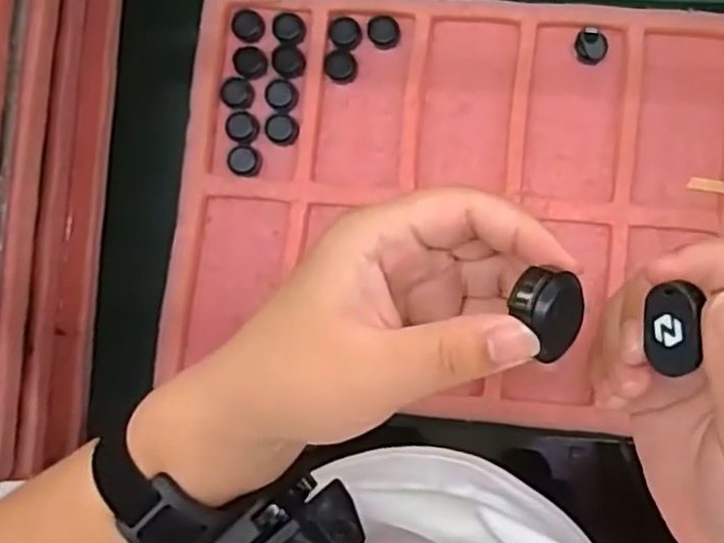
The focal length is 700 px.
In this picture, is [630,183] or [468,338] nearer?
[468,338]

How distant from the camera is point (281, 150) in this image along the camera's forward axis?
2.130 feet

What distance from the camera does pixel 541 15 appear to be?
1.977 ft

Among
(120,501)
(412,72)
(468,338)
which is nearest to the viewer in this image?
(468,338)

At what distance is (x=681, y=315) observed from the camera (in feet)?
0.666

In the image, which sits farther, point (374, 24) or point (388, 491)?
point (374, 24)

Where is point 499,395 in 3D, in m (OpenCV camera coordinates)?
(0.123, 0.108, 0.611)

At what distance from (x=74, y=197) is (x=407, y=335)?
1.653ft

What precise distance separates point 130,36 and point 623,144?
710mm

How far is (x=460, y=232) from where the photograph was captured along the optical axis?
0.760ft

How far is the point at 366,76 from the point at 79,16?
244mm

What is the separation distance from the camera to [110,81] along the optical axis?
68.2 cm

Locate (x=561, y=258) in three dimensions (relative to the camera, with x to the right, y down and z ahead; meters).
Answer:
(0.064, -0.004, 0.218)

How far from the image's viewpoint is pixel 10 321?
1.873 feet

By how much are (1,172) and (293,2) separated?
0.282 meters

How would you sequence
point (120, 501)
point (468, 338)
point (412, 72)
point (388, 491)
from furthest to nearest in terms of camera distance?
point (412, 72), point (388, 491), point (120, 501), point (468, 338)

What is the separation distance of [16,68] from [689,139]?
21.63 inches

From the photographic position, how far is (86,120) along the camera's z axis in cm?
64.6

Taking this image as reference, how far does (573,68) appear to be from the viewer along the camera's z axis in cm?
60.3

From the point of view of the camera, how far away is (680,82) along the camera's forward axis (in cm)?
58.4

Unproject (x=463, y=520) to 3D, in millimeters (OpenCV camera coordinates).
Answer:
(56, 132, 376)

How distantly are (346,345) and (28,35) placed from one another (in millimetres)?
463

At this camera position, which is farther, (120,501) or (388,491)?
(388,491)
